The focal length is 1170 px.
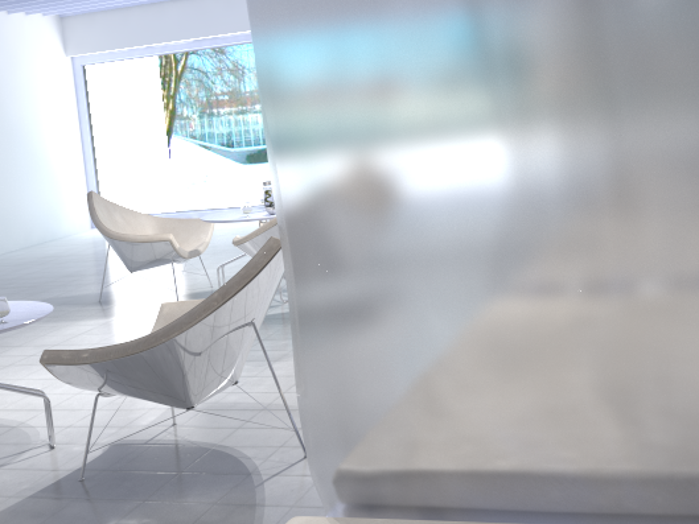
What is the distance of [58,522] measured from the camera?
3593 mm

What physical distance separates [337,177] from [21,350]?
176 inches

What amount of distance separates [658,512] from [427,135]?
2.65 feet

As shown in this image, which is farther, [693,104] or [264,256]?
[264,256]

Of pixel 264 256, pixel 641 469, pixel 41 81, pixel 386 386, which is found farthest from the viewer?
pixel 41 81

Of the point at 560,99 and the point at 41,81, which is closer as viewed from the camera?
the point at 560,99

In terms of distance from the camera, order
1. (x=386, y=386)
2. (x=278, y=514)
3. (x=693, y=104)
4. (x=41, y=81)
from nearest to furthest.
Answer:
(x=693, y=104), (x=386, y=386), (x=278, y=514), (x=41, y=81)

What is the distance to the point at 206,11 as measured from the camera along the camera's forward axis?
12368 mm

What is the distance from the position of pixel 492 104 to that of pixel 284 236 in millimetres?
495

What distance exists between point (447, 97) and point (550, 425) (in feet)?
2.17

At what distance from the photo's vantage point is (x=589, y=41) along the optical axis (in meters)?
2.16

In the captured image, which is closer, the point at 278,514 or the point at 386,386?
the point at 386,386

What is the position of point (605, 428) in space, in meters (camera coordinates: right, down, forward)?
(0.47, 0.31, 2.28)

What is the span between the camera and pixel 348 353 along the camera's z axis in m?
2.42

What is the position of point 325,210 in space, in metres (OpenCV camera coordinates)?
(-0.05, -0.10, 2.38)

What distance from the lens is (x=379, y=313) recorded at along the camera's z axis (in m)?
2.38

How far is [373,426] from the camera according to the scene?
241 cm

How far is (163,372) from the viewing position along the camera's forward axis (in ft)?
12.5

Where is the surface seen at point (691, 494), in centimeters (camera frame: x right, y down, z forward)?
(61, 41, 222)

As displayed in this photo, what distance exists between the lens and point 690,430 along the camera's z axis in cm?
222

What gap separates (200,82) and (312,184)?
12.4 meters

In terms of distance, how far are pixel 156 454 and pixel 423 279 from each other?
216 cm

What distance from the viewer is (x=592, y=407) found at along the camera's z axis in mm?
2281
